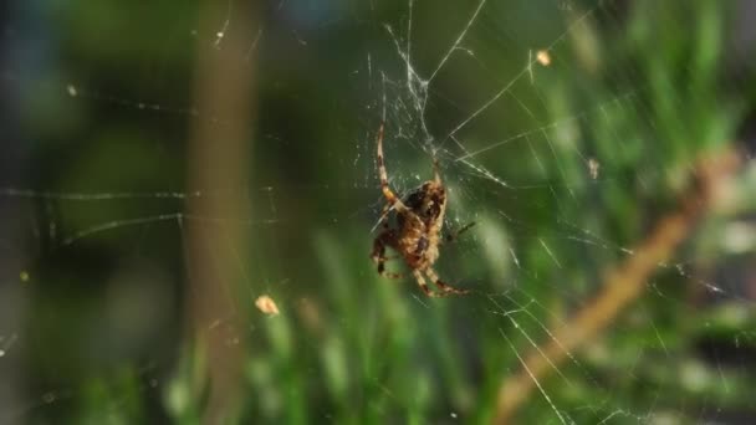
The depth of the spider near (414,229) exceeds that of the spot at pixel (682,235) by 7 cm.
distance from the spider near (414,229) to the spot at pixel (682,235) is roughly 7 cm
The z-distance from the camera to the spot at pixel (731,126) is 14 cm.
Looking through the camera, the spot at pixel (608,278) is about 15 cm away.
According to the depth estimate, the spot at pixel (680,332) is 14 cm from the camera.
